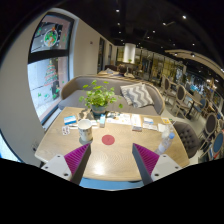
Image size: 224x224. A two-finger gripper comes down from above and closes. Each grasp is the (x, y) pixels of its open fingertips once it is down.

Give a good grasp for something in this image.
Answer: [[78, 131], [92, 129]]

